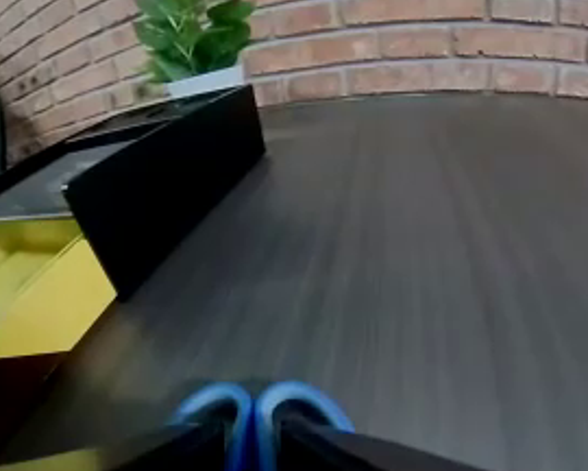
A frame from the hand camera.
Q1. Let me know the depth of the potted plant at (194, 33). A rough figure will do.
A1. 14 in

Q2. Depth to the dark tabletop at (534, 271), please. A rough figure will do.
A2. 6 in

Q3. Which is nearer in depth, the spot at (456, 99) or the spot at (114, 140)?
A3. the spot at (114, 140)

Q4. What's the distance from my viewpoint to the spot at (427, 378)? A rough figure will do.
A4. 5 in

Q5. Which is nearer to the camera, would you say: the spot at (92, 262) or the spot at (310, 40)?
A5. the spot at (92, 262)

